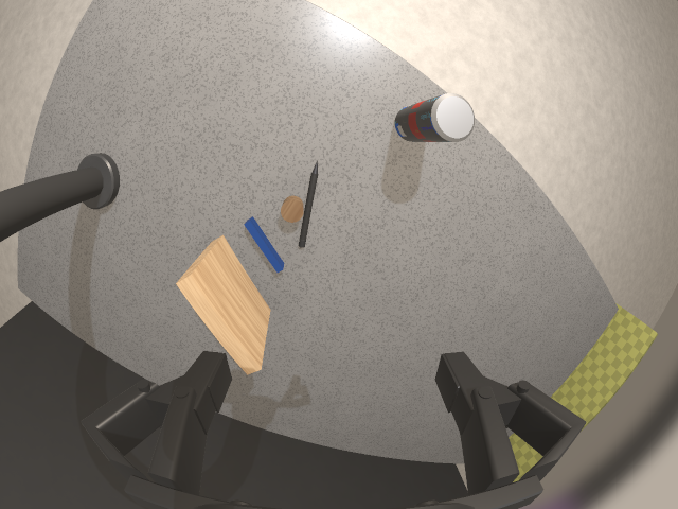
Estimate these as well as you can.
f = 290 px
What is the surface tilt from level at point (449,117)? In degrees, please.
0
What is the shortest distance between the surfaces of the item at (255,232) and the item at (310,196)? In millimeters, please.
34
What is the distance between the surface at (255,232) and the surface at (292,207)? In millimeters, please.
65
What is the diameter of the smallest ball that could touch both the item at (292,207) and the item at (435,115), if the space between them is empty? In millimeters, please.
168
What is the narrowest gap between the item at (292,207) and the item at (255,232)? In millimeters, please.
43
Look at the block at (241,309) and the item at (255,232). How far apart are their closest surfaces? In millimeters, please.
44
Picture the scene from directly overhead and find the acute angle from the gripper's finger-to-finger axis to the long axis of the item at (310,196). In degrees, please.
79
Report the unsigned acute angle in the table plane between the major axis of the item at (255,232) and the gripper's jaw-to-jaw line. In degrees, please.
60
